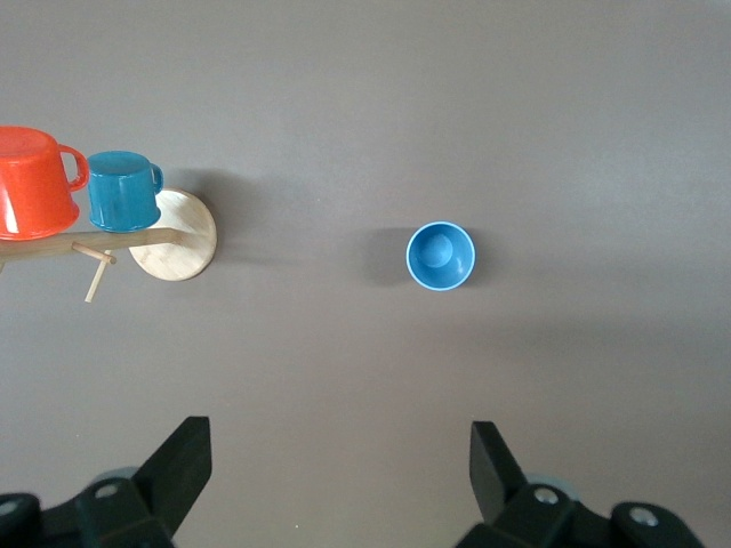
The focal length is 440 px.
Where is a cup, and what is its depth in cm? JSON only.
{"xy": [39, 208], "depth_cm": 35.0}
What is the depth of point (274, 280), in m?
0.629
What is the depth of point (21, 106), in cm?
62.1
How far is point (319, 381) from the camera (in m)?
0.645
